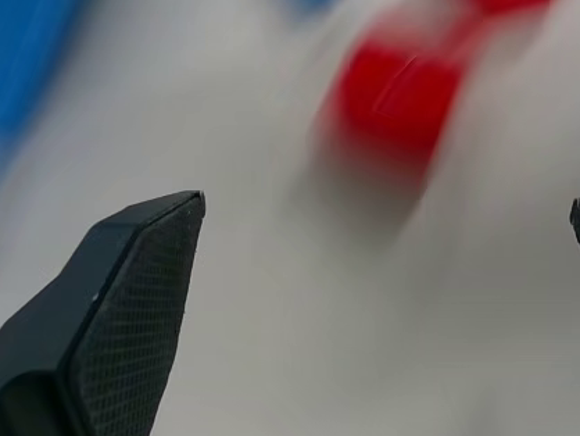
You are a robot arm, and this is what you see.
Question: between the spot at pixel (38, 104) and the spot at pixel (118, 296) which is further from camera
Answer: The spot at pixel (38, 104).

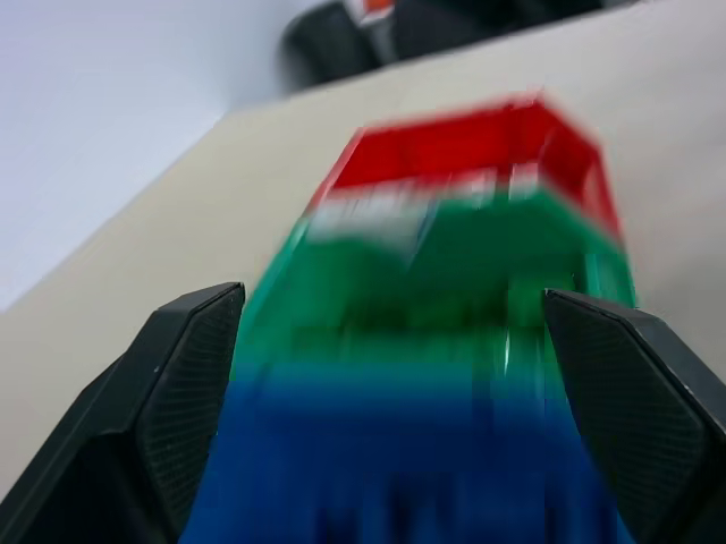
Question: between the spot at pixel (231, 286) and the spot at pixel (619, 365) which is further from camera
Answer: The spot at pixel (231, 286).

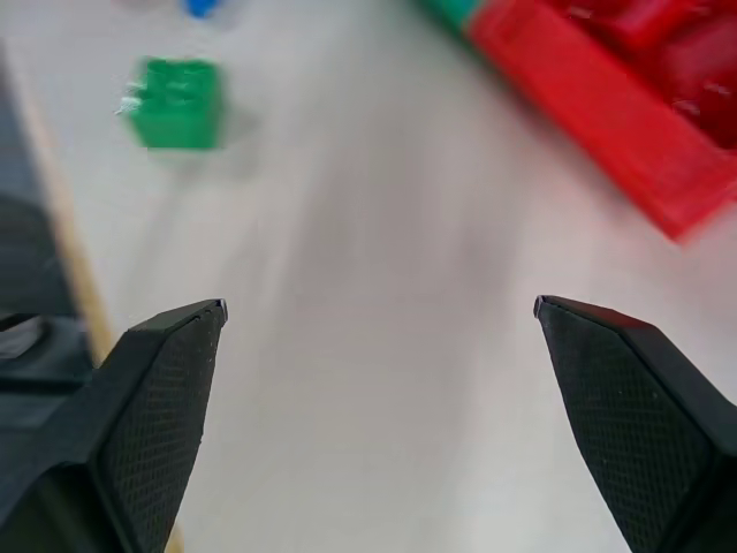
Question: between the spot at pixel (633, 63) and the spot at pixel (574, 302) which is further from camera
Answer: The spot at pixel (633, 63).

